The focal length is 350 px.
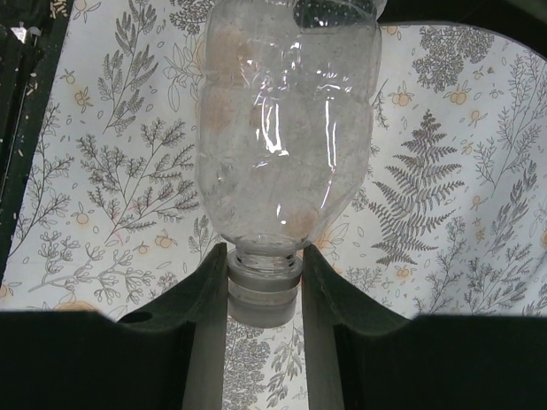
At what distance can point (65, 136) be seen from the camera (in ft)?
0.864

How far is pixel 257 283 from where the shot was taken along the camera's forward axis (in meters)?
0.127

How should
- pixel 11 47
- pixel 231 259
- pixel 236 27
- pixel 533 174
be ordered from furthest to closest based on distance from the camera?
pixel 533 174 > pixel 11 47 > pixel 231 259 > pixel 236 27

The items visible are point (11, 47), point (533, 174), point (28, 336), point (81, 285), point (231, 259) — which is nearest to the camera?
point (28, 336)

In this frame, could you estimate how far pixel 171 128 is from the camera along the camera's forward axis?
27.8cm

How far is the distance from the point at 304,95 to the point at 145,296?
0.882ft

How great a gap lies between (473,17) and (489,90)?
0.766 ft

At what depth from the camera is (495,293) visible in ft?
1.334

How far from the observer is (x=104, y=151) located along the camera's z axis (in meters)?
0.273

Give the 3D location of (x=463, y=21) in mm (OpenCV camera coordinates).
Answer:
(76, -73, 138)

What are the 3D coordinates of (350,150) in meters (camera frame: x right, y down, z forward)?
(0.025, -0.018, 0.116)

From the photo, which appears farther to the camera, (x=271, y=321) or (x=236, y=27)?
(x=271, y=321)

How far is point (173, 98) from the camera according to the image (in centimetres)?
27.2

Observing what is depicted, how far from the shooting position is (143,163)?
281 mm

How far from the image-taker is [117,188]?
0.282 m

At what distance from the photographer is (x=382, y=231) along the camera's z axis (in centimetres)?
34.9

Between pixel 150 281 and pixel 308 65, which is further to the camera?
pixel 150 281

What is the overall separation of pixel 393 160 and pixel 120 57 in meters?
0.248

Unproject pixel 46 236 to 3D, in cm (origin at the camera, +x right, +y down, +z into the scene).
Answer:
(-18.6, 2.6, 28.1)

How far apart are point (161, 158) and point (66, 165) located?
0.072 m

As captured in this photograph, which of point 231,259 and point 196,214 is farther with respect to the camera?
point 196,214

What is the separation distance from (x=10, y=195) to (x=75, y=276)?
8.3cm

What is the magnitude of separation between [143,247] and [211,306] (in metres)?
0.241
